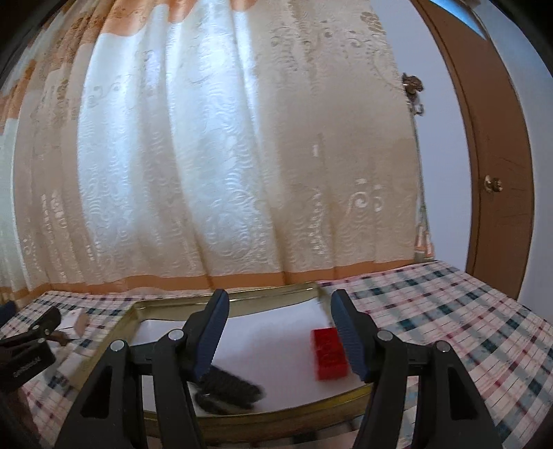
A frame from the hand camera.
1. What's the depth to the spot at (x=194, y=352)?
The distance between the camera and the spot at (x=194, y=352) comes out to 2.6 in.
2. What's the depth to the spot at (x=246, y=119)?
The distance between the camera and the spot at (x=246, y=119) comes out to 12.6 in.
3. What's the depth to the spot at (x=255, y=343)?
The distance between the camera and the spot at (x=255, y=343) comes out to 9.7 in.
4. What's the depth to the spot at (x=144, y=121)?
The distance between the camera and the spot at (x=144, y=121) comes out to 11.9 in.
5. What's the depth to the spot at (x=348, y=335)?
The distance between the camera and the spot at (x=348, y=335) comes out to 3.3 in.
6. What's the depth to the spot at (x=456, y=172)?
The distance between the camera and the spot at (x=456, y=172) comes out to 16.7 in.
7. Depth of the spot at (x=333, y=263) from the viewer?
The spot at (x=333, y=263) is at a depth of 16.2 in.
